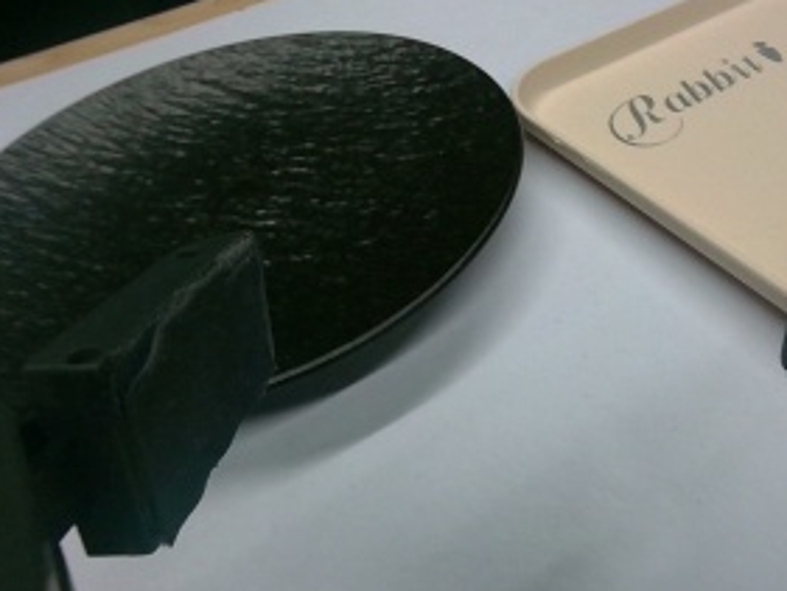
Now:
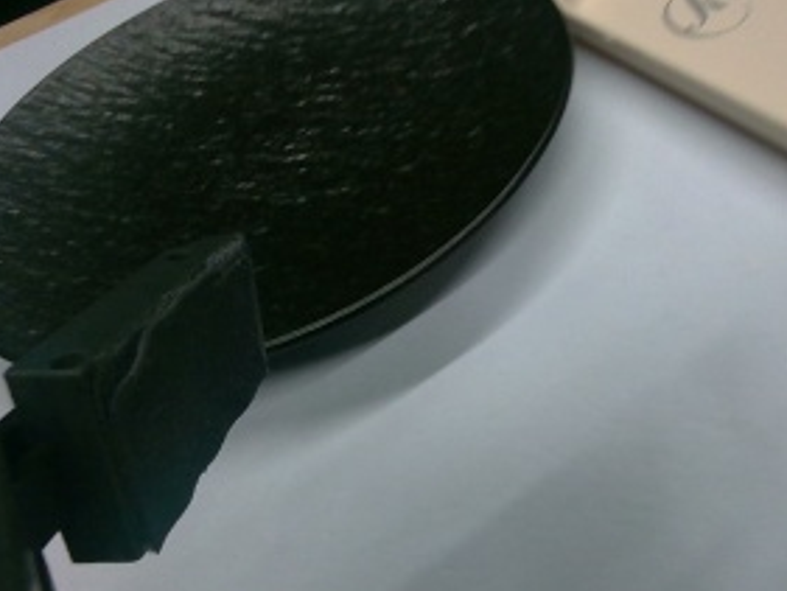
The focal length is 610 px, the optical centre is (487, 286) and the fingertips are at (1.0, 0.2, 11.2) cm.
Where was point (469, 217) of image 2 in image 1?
[417, 292]
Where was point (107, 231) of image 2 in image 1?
[78, 276]
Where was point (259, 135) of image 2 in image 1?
[232, 199]
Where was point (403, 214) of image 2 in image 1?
[358, 284]
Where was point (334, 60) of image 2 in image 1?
[310, 135]
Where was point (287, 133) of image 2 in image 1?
[259, 199]
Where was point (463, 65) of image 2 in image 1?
[426, 153]
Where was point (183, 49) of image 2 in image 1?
[171, 111]
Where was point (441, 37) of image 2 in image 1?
[409, 125]
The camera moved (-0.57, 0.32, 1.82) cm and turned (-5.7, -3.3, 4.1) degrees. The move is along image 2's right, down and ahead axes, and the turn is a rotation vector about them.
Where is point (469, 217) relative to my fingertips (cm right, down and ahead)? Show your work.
Same point in image 1: (417, 292)
Lens distortion: small
Without the rotation = (417, 292) rotated by (5.7, 3.3, -4.1) degrees = (451, 235)
Shift in x = 451 - 469 = -18 px
Pixels from centre = 451 - 487 = -36 px
Depth = (focal length * move right - pixels from centre * move ahead) / shift = (610 * (-0.57) - (-36) * 1.82) / (-18) = (-347.7 - (-65.52)) / (-18) = -282.18 / (-18) = 15.7 cm
Right of the camera = (x - centre x) * depth / focal length = (469 - 487) * 15.7 / 610 = -0.5 cm
Down from the camera = (y - centre y) * depth / focal length = (217 - 286) * 15.7 / 610 = -1.8 cm
Offset = (right, down, depth) - fingertips = (-0.5, -1.8, 15.7) - (1.0, 0.2, 11.2) = (-1.5, -2.0, 4.5) cm
If I closed now, would that point be between the fingertips? no
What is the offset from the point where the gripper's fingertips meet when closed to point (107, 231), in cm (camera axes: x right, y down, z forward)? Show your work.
Same point in image 1: (78, 276)
Lens distortion: small
Without the rotation = (78, 276) rotated by (5.7, 3.3, -4.1) degrees = (124, 244)
Shift in x = 124 - 107 = 17 px
Pixels from centre = 124 - 487 = -363 px
Depth = (focal length * move right - pixels from centre * move ahead) / shift = (610 * (-0.57) - (-363) * 1.82) / 17 = (-347.7 - (-660.66)) / 17 = 312.96 / 17 = 18.4 cm
Right of the camera = (x - centre x) * depth / focal length = (107 - 487) * 18.4 / 610 = -11.5 cm
Down from the camera = (y - centre y) * depth / focal length = (231 - 286) * 18.4 / 610 = -1.7 cm
Offset = (right, down, depth) - fingertips = (-11.5, -1.7, 18.4) - (1.0, 0.2, 11.2) = (-12.5, -1.9, 7.2) cm
If I closed now, would that point be between the fingertips? no
